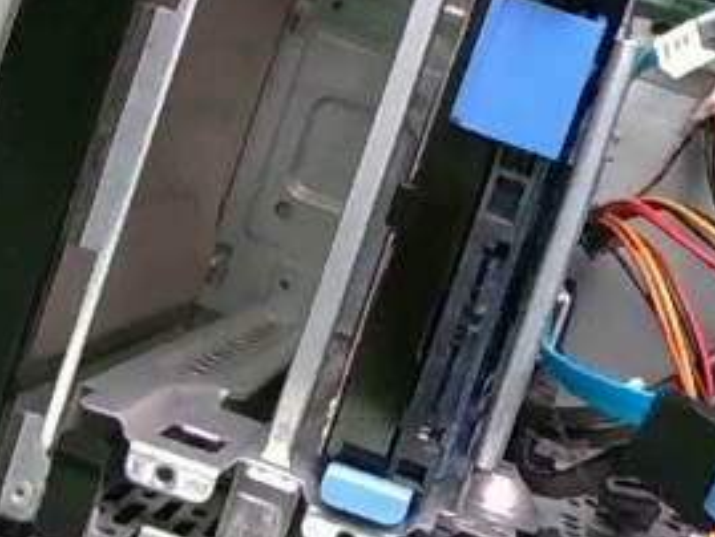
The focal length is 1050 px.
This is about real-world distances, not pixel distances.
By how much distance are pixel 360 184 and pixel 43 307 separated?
59 mm

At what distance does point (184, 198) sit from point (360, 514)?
125mm

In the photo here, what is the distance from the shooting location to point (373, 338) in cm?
20.0

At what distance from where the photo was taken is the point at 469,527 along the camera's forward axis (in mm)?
237

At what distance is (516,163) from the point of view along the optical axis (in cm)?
19.3

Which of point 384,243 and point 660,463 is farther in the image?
point 384,243

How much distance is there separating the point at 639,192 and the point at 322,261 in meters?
0.106

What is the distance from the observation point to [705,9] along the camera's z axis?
0.311 m

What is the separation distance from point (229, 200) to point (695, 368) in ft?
0.535

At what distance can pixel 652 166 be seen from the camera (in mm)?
329

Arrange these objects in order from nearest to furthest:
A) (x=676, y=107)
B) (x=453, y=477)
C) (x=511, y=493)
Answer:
(x=453, y=477), (x=511, y=493), (x=676, y=107)

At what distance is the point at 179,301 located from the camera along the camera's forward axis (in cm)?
33.0

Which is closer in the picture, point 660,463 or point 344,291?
point 660,463

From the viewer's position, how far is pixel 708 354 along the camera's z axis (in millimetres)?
269

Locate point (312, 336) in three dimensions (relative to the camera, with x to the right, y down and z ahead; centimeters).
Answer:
(-0.8, 1.2, 20.0)

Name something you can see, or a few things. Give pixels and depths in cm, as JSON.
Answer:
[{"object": "disk", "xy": [498, 293], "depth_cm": 19.7}, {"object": "drive cage", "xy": [338, 346], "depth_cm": 20.3}]

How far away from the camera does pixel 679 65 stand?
0.264 m

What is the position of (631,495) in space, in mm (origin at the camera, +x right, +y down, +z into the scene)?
(70, 58, 267)
